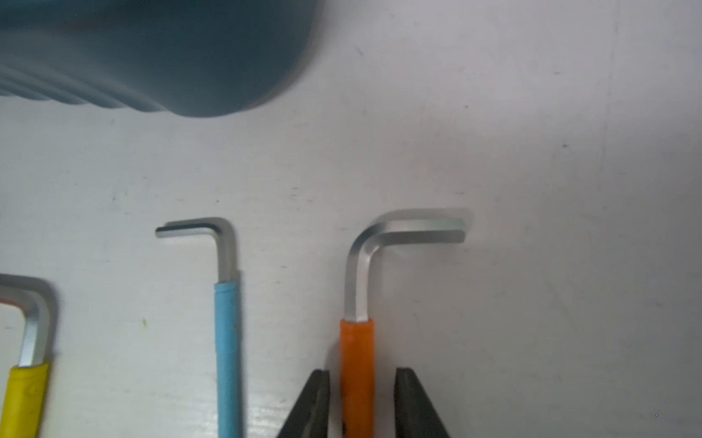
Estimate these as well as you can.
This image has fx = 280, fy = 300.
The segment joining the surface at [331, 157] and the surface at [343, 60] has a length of 0.033m.
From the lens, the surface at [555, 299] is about 0.088m away.
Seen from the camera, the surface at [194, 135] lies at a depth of 0.101m.
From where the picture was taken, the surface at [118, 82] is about 0.082m away.
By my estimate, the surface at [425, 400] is 0.076m from the camera.
